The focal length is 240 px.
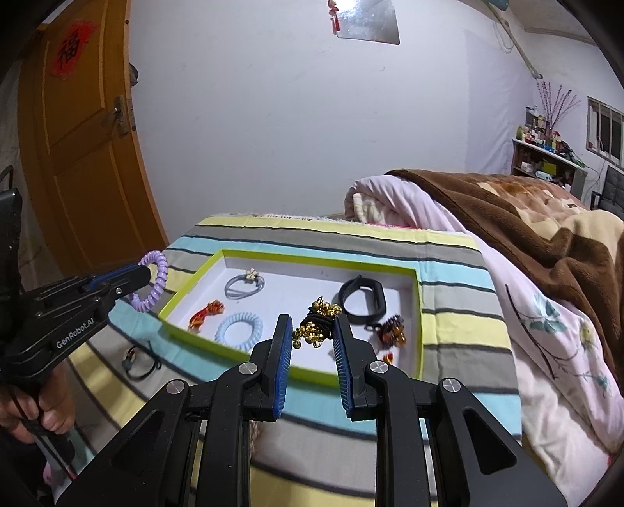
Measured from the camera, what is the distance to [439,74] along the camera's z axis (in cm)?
101.9

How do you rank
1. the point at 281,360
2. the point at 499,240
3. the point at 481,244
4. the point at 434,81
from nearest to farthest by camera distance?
the point at 281,360 < the point at 481,244 < the point at 499,240 < the point at 434,81

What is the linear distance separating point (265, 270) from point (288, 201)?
108.5cm

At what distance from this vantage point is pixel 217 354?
0.229 metres

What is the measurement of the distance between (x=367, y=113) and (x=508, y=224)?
40.74 inches

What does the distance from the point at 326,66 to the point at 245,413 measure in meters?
1.404

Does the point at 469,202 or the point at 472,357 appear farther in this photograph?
the point at 469,202

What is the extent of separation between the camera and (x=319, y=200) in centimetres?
139.7

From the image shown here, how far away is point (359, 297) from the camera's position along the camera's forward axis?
0.287m

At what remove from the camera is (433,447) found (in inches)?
2.06

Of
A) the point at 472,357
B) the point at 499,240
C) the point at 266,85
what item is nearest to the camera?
the point at 472,357

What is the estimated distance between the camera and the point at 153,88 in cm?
81.8

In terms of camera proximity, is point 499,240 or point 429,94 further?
point 429,94

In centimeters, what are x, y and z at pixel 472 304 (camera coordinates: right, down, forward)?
(20.4, 5.4, 24.8)

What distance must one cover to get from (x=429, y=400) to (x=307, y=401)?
151mm

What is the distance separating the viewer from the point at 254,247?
0.405m

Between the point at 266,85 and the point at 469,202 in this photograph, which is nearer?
the point at 469,202

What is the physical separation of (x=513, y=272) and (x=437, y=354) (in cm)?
29.8

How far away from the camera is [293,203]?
1376mm

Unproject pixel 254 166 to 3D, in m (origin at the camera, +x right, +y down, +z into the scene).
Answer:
(-0.305, -0.519, 1.206)

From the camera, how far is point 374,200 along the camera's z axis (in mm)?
662

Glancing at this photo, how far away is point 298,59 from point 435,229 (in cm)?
111.6

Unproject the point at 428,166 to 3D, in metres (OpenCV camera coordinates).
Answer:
(0.802, -0.645, 1.394)
